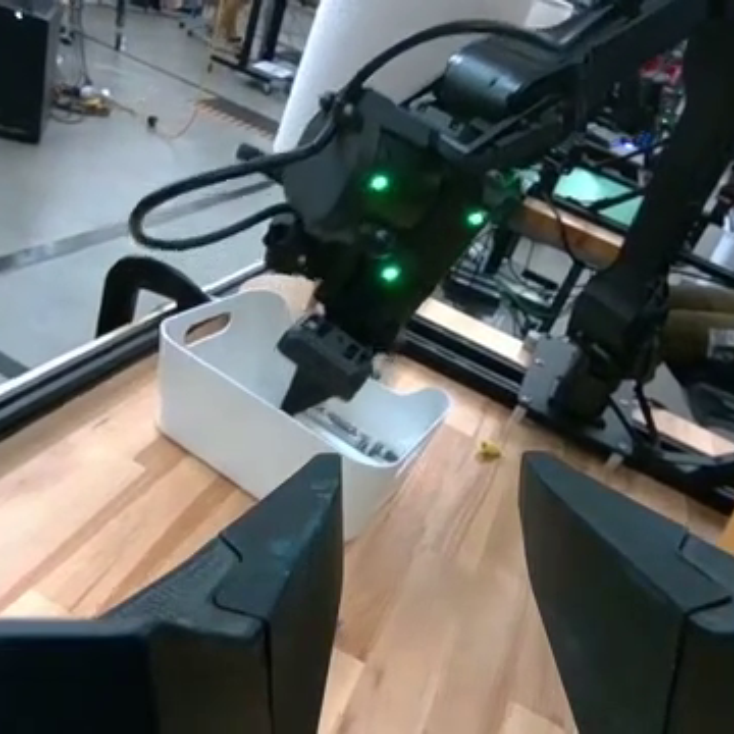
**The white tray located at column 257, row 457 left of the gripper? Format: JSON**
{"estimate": true}

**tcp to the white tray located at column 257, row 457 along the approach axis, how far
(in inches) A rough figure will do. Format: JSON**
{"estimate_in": 12}

